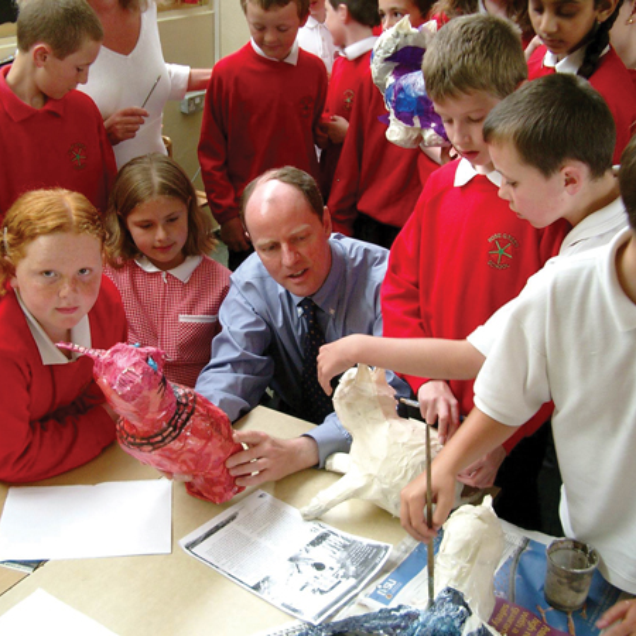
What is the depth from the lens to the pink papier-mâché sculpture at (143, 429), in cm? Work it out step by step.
Opposite edges: (62, 342), (225, 502)
Physical size across the line of sight ≈ 39.9 cm
Size in pixels = √((225 - 62)² + (502 - 342)²) = 228 px
Focal length ≈ 680 px
Depth = focal length × physical size / size in pixels = 680 × 39.9 / 228 = 119.0 cm
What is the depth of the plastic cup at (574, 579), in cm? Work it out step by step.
Opposite edges: (569, 538), (569, 612)
Physical size across the line of sight ≈ 11.6 cm
Size in pixels = 612 - 538 = 74 px
Depth = focal length × physical size / size in pixels = 680 × 11.6 / 74 = 106.6 cm
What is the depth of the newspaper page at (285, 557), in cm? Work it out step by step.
Opposite edges: (203, 525), (360, 591)
Physical size across the line of sight ≈ 29.8 cm
Size in pixels = √((360 - 203)² + (591 - 525)²) = 170 px
Depth = focal length × physical size / size in pixels = 680 × 29.8 / 170 = 119.2 cm
